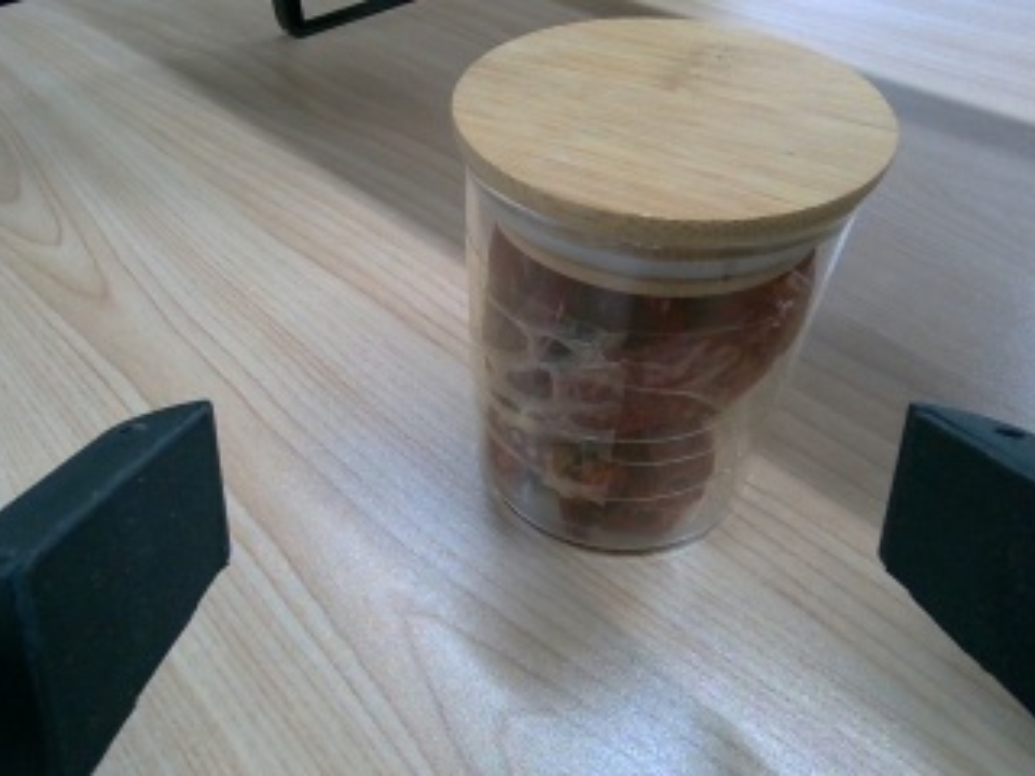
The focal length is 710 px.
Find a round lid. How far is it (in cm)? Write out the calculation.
Position in the image: (671, 130)
Edge pixels: (457, 132), (897, 132)
Apparent size = 897 - 457 = 440 px
Actual size ≈ 6.0 cm
Distance from the camera = focal length · actual size / apparent size = 710 · 6.0 / 440 = 9.7 cm
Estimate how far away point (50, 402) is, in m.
0.178
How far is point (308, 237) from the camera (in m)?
0.223
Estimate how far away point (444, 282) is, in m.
0.204
